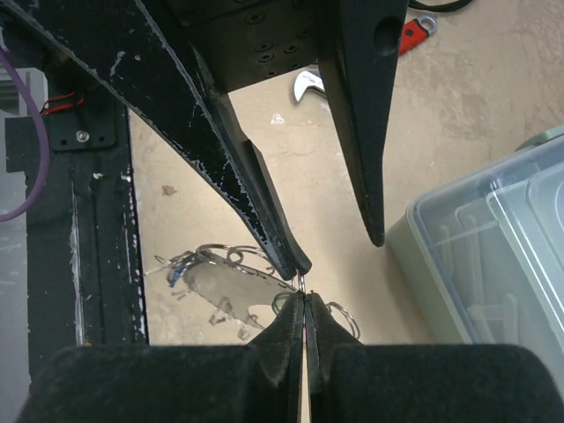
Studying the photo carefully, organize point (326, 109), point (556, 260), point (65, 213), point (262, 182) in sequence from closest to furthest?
point (262, 182)
point (556, 260)
point (65, 213)
point (326, 109)

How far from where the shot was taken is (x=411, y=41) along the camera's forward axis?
0.54 m

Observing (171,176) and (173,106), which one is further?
(171,176)

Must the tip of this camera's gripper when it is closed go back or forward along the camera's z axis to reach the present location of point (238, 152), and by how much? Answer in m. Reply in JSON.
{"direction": "back", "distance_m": 0.034}

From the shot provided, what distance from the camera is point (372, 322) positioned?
444 mm

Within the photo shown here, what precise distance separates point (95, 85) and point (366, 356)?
1.689 feet

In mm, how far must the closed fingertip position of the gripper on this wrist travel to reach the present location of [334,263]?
317

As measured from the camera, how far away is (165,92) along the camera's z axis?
0.09 m

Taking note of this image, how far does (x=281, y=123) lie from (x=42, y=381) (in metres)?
0.48

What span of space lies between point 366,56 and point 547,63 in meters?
0.65

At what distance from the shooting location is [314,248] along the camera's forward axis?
0.46m

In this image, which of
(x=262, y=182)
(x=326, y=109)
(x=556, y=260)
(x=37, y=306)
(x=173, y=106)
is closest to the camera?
(x=173, y=106)

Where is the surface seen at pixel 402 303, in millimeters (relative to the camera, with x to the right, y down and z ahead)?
(146, 112, 453)

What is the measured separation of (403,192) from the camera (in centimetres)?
48.9

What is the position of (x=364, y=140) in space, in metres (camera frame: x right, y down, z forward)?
(0.024, -0.021, 0.112)

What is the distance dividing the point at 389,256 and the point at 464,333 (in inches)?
5.55

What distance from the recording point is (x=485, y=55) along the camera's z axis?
559mm

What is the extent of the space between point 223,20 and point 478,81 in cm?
55.1

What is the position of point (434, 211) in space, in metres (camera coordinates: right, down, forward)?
(0.141, 0.000, 0.344)

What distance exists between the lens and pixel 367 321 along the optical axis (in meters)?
0.44

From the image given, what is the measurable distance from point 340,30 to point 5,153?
18.98 inches

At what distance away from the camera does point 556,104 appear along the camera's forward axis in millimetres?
551

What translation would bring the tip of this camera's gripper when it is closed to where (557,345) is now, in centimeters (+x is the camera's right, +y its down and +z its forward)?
(19.3, 7.0, 11.6)

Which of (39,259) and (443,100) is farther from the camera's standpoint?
(443,100)

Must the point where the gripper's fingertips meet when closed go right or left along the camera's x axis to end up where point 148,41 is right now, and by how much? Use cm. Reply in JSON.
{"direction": "left", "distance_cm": 3.7}

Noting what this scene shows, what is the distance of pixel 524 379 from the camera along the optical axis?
1.19 inches

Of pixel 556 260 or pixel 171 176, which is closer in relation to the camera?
pixel 556 260
